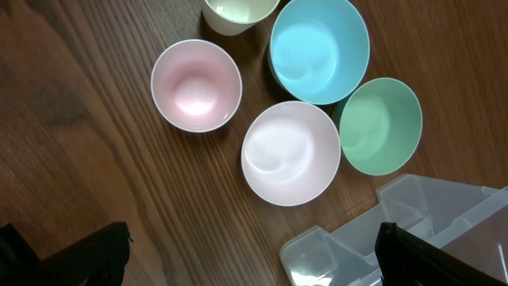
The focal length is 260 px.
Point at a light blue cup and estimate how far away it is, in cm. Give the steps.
Position in the image: (320, 47)
Edges: (270, 52), (369, 52)
Apparent size = 369 - 270 = 99 px
Actual size ~ 11.4 cm
Depth = focal length * actual size / apparent size = 260 * 11.4 / 99 = 29.9 cm
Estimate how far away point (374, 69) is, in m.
0.351
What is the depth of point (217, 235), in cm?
32.9
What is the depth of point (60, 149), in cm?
27.3
